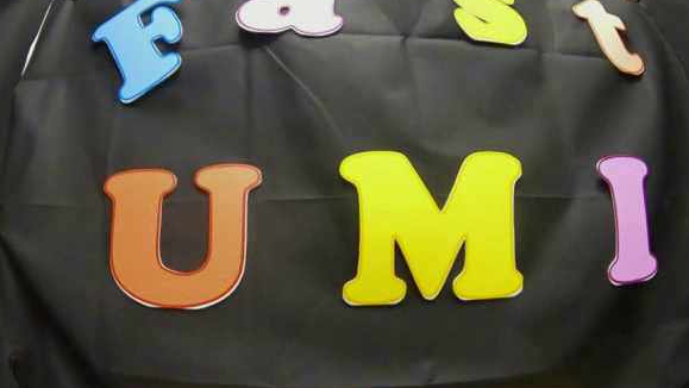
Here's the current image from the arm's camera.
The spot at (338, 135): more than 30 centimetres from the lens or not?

Yep.

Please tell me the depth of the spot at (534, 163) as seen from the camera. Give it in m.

About 0.603 metres.

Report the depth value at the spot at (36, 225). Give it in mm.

About 502 millimetres.

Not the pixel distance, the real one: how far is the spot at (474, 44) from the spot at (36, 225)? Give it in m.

About 0.924 metres.

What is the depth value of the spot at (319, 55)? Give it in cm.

About 65.3 centimetres.

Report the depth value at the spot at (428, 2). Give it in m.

About 0.717 metres.

